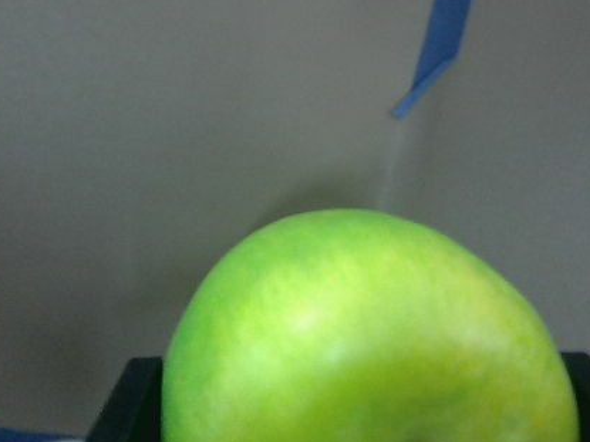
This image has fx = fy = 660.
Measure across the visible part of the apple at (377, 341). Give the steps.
True span: about 7.4 cm
Edge pixels: (171, 341), (550, 341)
Apparent span = 550 - 171 = 379 px
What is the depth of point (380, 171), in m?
0.17
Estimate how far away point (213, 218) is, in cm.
16.6
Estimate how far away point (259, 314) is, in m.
0.11
